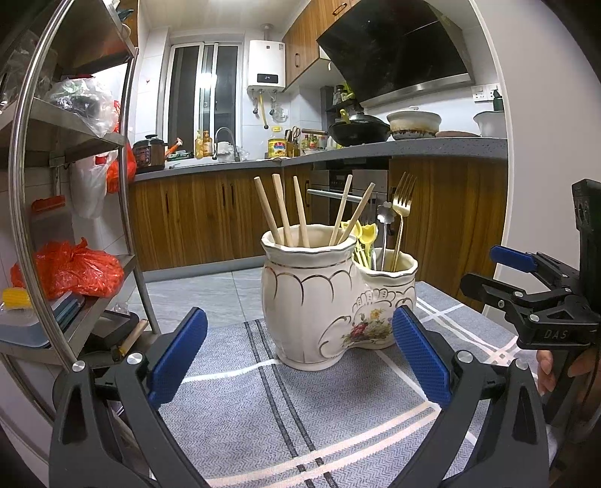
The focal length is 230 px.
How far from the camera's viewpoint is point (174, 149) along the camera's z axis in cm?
180.2

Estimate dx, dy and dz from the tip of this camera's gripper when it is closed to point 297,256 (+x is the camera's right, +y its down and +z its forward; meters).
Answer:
(0.000, -0.027, 0.043)

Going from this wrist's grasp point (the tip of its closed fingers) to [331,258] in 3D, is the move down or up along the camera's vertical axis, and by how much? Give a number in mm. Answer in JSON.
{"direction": "up", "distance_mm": 26}

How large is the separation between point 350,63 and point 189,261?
1762mm

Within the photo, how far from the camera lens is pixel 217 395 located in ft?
0.574

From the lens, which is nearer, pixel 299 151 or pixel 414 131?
pixel 414 131

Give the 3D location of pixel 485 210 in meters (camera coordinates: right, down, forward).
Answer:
(0.406, -0.078, 0.375)

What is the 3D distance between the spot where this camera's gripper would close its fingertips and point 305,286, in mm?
47

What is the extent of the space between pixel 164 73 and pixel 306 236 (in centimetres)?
244.6

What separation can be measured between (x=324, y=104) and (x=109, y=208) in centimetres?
191.3

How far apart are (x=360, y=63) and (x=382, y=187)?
1.021m

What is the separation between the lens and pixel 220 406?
16.3 cm

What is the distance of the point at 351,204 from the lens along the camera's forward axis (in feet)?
2.897

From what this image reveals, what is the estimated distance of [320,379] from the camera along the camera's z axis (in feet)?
0.658

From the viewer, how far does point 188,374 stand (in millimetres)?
196

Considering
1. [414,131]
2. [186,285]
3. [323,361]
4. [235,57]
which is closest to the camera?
[323,361]

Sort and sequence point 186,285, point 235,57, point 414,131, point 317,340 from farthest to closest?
1. point 235,57
2. point 186,285
3. point 414,131
4. point 317,340

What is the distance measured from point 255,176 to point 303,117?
31.98 inches

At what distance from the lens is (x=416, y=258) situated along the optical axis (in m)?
0.605

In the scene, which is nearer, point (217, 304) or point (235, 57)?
point (217, 304)

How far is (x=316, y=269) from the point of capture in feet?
0.579

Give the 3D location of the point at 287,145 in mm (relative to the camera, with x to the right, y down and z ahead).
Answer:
(-97, -882, 1877)

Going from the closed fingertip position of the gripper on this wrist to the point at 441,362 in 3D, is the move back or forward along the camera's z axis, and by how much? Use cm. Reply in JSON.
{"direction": "back", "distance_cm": 7.0}

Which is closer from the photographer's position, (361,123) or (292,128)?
(361,123)

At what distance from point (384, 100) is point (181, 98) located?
1.845 m

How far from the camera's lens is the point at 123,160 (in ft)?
1.932

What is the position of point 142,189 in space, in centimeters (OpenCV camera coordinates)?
(-105.0, -38.7, 127.4)
